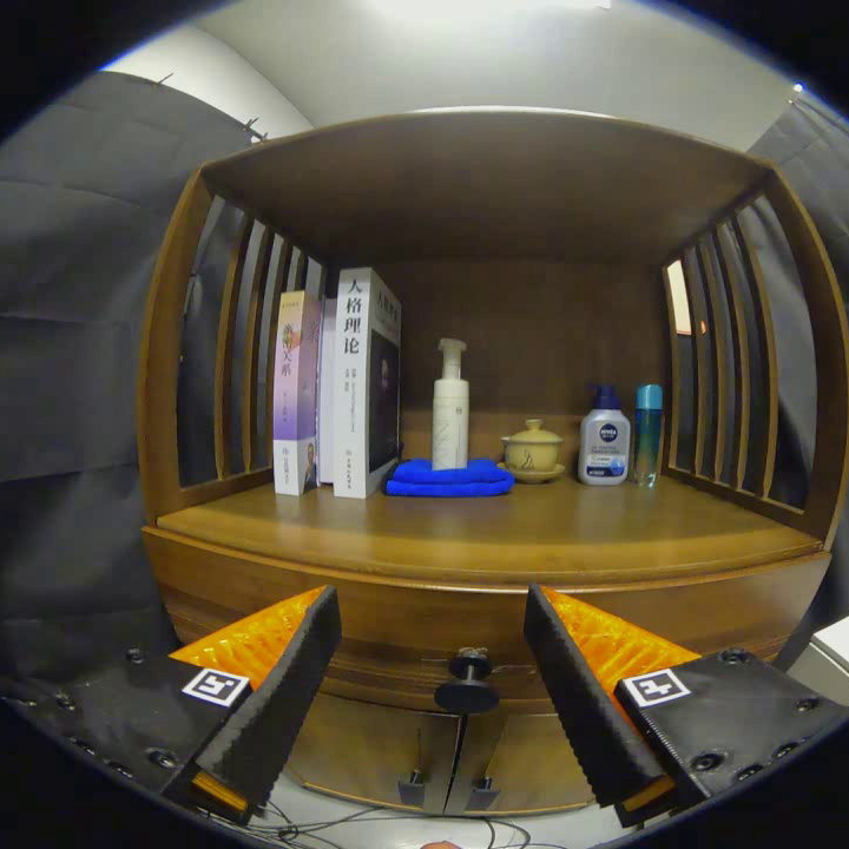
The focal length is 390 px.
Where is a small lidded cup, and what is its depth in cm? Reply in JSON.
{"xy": [533, 451], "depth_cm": 44.6}
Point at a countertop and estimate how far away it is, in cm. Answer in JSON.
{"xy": [492, 525], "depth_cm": 30.1}
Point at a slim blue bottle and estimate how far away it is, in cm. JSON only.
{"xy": [647, 434], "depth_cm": 43.3}
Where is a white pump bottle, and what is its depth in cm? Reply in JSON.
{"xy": [451, 407], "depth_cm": 44.6}
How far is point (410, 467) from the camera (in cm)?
42.1
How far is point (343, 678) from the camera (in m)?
0.213
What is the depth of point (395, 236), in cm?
45.2
